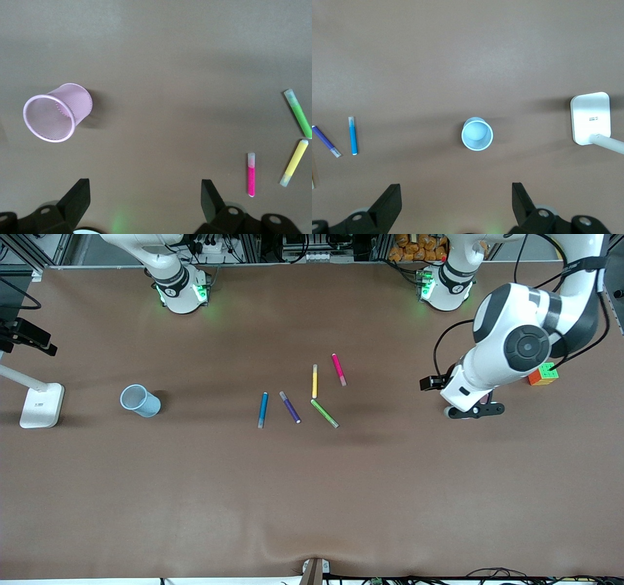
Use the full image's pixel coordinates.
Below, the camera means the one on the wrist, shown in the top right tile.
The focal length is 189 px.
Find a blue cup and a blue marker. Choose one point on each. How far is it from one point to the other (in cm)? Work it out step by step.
Blue cup: at (477, 134), depth ≈ 62.0 cm
Blue marker: at (353, 136), depth ≈ 62.6 cm
Difference in the image plane ≈ 41.3 cm
Depth difference = 62.6 − 62.0 = 0.6 cm
Total distance = √(difference in the image plane² + depth difference²) = √(41.3² + 0.6²) = 41.3 cm
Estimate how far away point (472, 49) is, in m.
0.59
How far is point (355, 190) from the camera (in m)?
0.67
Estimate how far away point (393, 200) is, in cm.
13.5
